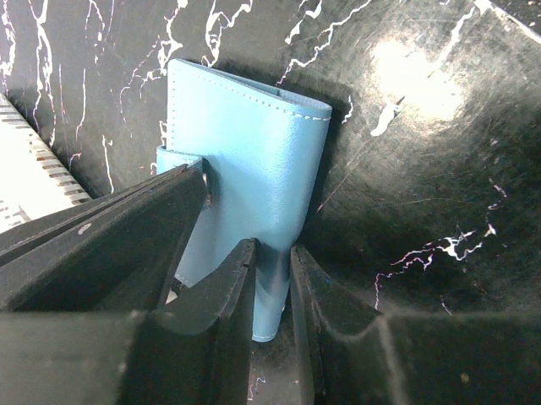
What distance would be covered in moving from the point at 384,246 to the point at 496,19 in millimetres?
73

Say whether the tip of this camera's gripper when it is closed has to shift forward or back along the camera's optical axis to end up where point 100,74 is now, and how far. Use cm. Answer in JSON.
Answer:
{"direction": "forward", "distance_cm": 5.6}

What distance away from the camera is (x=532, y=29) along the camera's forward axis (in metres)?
0.086

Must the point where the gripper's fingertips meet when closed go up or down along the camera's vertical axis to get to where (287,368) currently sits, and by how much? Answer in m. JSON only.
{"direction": "down", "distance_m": 0.062}

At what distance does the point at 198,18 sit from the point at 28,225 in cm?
10.3

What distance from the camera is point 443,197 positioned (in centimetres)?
10.8

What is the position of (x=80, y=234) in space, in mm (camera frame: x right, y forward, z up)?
(-61, 117, -10)

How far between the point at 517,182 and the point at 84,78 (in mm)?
223

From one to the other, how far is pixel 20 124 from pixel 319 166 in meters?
0.260

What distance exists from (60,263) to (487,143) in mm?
126

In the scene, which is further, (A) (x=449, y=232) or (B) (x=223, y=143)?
(B) (x=223, y=143)

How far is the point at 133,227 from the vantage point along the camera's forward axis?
12.6 cm

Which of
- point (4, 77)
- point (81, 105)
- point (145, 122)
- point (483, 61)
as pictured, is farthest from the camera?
point (4, 77)

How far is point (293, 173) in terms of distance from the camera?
124mm

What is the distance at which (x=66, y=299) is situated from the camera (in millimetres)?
111

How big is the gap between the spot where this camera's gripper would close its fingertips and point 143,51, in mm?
113

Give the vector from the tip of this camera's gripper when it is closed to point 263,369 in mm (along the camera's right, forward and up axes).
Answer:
(-5, 42, -69)

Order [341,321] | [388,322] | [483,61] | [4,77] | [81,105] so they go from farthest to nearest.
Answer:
[4,77] → [81,105] → [483,61] → [341,321] → [388,322]

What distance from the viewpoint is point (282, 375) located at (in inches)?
7.16

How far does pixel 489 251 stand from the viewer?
4.12 inches

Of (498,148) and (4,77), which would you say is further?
(4,77)

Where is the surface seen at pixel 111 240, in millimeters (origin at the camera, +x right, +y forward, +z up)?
(-52, 120, -13)

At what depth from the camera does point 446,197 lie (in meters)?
0.108

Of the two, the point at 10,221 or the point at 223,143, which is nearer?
the point at 223,143

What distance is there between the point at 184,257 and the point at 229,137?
0.072 metres

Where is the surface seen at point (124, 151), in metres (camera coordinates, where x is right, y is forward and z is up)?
(-0.084, 0.212, 0.029)

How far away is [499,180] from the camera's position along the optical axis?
9.8cm
